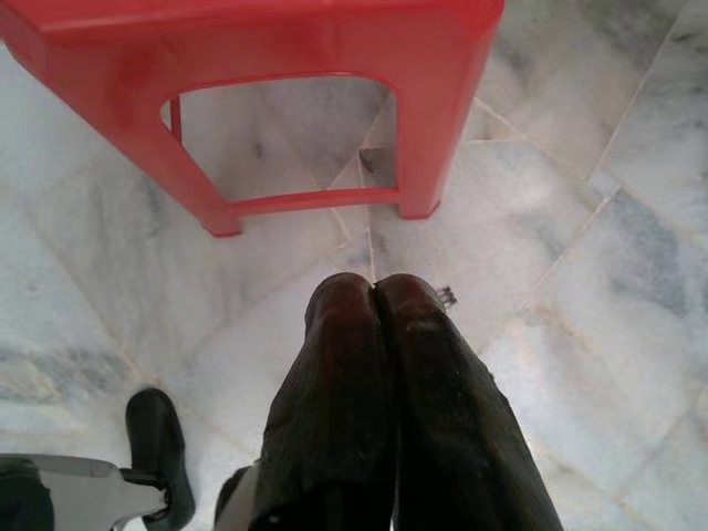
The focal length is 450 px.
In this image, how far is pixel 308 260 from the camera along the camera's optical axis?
2.053 ft

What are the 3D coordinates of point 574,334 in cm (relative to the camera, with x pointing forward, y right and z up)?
(61.2, 31.4, -10.7)

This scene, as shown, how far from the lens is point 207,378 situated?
617 millimetres

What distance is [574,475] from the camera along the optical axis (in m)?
0.595

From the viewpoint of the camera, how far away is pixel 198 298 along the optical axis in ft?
2.058

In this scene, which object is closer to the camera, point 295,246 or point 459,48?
point 459,48

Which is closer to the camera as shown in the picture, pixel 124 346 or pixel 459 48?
pixel 459 48

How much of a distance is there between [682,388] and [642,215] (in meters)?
0.247

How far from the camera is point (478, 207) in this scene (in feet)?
2.066

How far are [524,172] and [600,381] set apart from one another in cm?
31.1

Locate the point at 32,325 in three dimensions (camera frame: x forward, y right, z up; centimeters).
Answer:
(63.7, -46.0, -9.9)

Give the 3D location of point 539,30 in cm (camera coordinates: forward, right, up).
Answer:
(64.8, 28.1, 33.7)

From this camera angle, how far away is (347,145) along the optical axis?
2.103 ft

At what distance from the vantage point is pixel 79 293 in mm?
637

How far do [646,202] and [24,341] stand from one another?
3.011 ft

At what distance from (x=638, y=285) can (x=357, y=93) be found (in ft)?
1.598

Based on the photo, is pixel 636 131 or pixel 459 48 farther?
pixel 636 131

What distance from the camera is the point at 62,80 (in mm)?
241

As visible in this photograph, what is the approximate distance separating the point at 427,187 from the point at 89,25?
0.350 metres

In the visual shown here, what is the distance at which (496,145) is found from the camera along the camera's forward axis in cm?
63.6

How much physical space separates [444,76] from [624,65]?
0.543 meters
